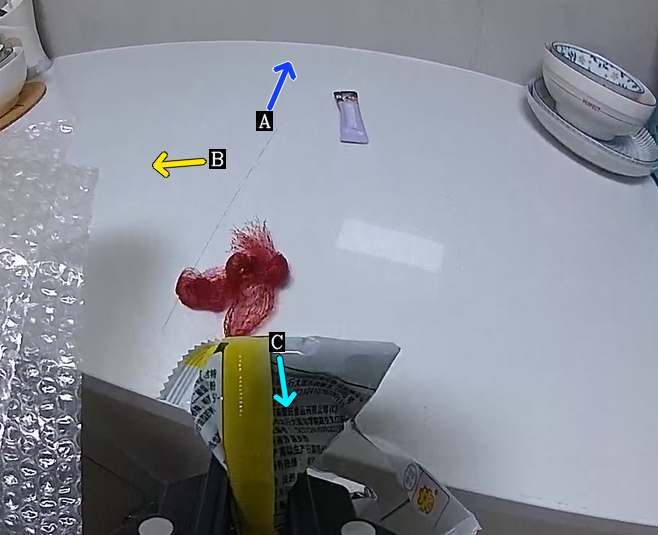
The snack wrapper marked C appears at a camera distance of 9.4 cm.
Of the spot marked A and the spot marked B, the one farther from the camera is the spot marked A.
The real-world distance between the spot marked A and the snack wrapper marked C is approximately 54.3 cm.
